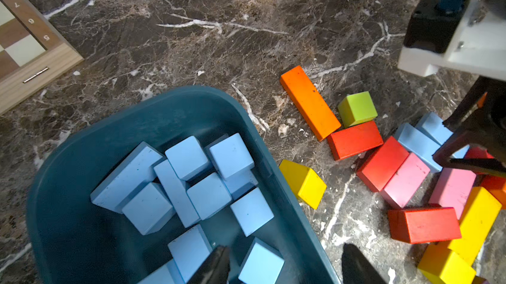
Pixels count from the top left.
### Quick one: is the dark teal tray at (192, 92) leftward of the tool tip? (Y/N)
Y

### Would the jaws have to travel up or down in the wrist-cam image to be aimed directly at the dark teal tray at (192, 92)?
Up

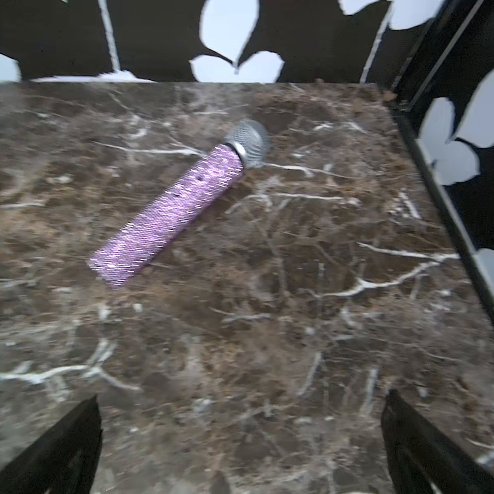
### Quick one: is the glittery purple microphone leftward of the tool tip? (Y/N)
Y

